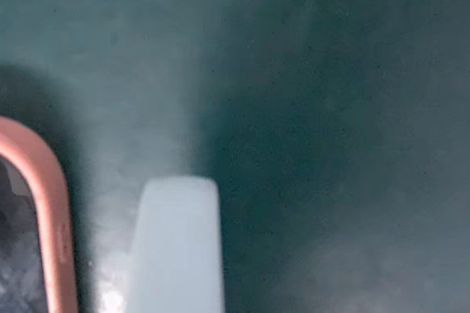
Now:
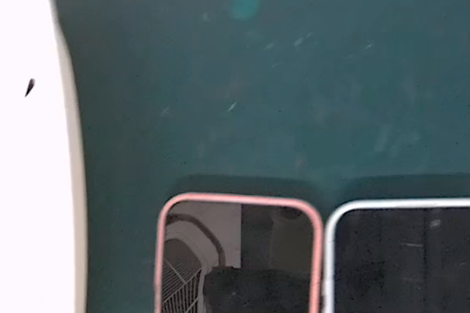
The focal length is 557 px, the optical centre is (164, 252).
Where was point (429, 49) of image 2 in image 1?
out of view
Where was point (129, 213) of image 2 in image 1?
out of view
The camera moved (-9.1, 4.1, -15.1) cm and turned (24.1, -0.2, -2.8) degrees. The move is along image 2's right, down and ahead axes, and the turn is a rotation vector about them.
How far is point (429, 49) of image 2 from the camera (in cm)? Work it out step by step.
Match in image 1: out of view, so can't triangulate
Estimated depth ≈ 24.2 cm
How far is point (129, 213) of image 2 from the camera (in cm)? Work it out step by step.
Match in image 1: out of view, so can't triangulate
Estimated depth ≈ 27.0 cm
